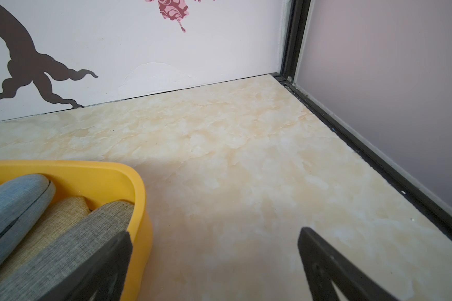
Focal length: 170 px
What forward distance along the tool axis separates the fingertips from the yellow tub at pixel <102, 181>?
9.0 centimetres ahead.

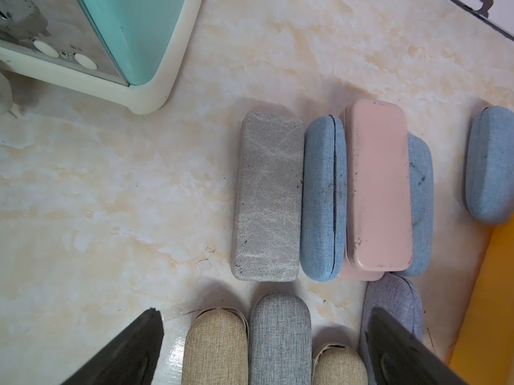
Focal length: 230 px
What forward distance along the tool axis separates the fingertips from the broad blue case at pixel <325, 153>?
14.8 centimetres ahead.

